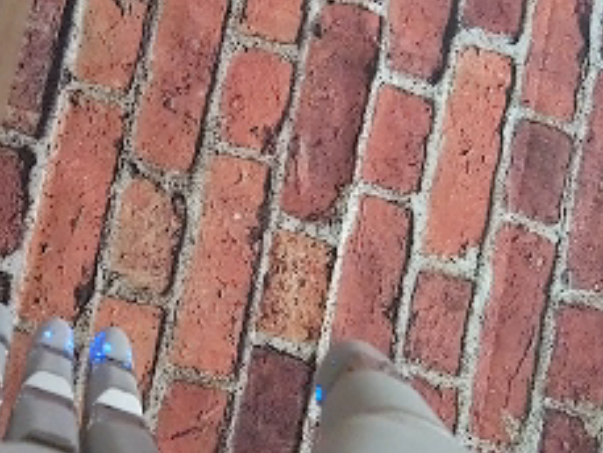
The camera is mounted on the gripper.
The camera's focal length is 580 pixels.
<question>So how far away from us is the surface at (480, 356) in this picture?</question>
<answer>The distance between the lens and the surface at (480, 356) is 0.590 m.</answer>
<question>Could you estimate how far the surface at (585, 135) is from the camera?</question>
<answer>The camera depth at the surface at (585, 135) is 0.662 m.</answer>
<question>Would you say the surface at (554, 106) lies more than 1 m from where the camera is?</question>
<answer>no</answer>
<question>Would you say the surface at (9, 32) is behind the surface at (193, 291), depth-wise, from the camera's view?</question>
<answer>no</answer>
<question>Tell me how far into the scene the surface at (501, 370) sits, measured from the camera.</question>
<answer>Relative to the camera, the surface at (501, 370) sits at a depth of 0.595 m.</answer>
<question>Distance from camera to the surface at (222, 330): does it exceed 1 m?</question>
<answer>no</answer>
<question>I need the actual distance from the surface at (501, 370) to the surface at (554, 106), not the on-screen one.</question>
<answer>The vector from the surface at (501, 370) to the surface at (554, 106) has a length of 0.232 m.</answer>
